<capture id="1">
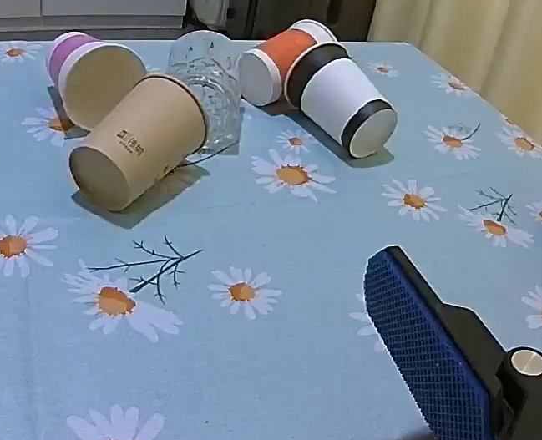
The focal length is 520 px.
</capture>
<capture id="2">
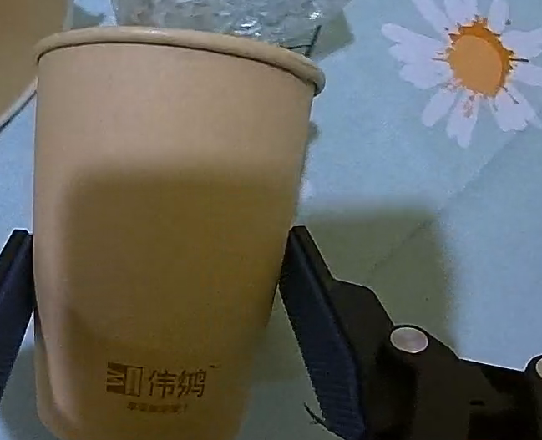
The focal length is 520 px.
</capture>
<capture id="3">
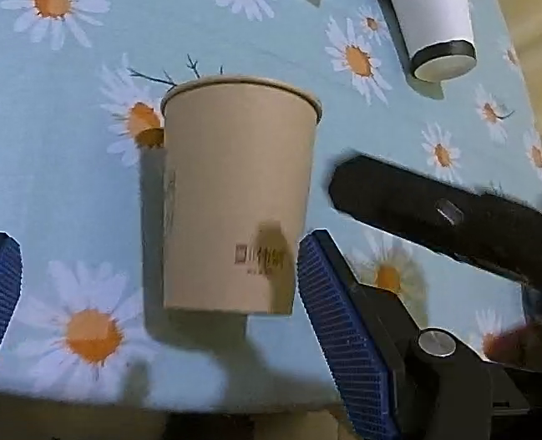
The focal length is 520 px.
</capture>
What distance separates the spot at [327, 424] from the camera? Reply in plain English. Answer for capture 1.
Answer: The camera is separated from the spot at [327, 424] by 25.3 centimetres.
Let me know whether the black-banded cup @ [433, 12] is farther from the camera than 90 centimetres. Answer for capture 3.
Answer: nope
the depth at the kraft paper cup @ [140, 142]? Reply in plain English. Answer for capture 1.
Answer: The kraft paper cup @ [140, 142] is at a depth of 32.1 centimetres.
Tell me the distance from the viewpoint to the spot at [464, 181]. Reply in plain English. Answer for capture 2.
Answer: The spot at [464, 181] sits 16.4 centimetres from the camera.
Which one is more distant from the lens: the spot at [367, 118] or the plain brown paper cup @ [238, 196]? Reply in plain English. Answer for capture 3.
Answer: When the spot at [367, 118] and the plain brown paper cup @ [238, 196] are compared by camera distance, the farther is the spot at [367, 118].
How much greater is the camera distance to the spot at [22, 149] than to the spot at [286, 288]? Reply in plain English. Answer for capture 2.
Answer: The front-to-back separation from the spot at [286, 288] back to the spot at [22, 149] is 2.9 centimetres.
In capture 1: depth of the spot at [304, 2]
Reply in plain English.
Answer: The z-distance from the camera to the spot at [304, 2] is 127.3 centimetres.
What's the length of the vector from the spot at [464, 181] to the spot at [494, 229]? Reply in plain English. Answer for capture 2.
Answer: A straight line from the spot at [464, 181] to the spot at [494, 229] would be 2.0 centimetres long.
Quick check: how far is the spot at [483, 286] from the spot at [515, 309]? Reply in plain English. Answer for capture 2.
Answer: distance from the spot at [483, 286] to the spot at [515, 309] is roughly 1.7 centimetres
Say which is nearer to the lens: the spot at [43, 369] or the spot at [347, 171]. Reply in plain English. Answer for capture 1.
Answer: Of the spot at [43, 369] and the spot at [347, 171], the camera is closer to the spot at [43, 369].
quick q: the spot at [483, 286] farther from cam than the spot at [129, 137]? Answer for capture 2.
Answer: yep
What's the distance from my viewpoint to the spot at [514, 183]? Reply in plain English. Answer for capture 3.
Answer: Looking through the camera, the spot at [514, 183] is about 47.7 centimetres away.
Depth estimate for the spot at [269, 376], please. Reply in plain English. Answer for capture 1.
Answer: From where the picture was taken, the spot at [269, 376] is about 26.9 centimetres away.
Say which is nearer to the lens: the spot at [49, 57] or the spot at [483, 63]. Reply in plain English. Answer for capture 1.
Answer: The spot at [49, 57] and the spot at [483, 63] differ in depth, and the closer of them is the spot at [49, 57].
